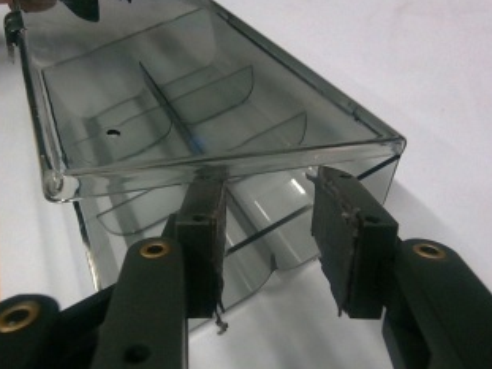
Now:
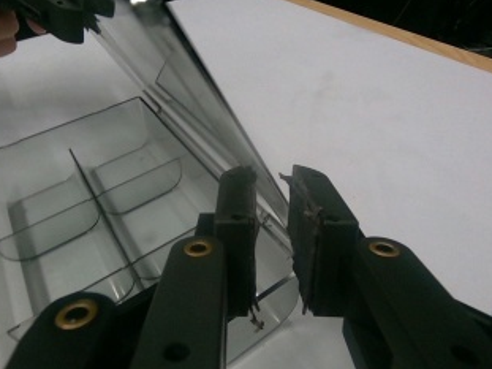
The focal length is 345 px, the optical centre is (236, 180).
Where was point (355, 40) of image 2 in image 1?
out of view
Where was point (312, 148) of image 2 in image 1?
[392, 62]
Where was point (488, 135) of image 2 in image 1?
out of view
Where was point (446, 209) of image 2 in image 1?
out of view
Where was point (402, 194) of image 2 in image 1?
out of view
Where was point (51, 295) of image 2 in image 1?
[130, 194]
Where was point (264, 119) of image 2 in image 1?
[338, 36]
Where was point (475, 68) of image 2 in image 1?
out of view
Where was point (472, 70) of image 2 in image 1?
out of view
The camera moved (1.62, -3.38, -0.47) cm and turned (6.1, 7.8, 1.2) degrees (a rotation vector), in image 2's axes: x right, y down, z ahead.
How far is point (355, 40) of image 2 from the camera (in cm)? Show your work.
Same point in image 1: out of view, so can't triangulate
Estimated depth ≈ 41.2 cm
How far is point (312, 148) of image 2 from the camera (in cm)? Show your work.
Same point in image 1: (392, 62)
Lens distortion: small
Without the rotation = (392, 62) rotated by (-6.1, -7.8, -1.2) degrees = (333, 104)
Parallax in y = 104 - 148 = -44 px
Pixels from centre = 104 - 180 = -76 px
Depth = (focal length × move down - pixels from centre × move ahead) / parallax = (345 × (-3.38) - (-76) × (-0.47)) / (-44) = (-1166.1 - 35.72) / (-44) = -1201.82 / (-44) = 27.3 cm
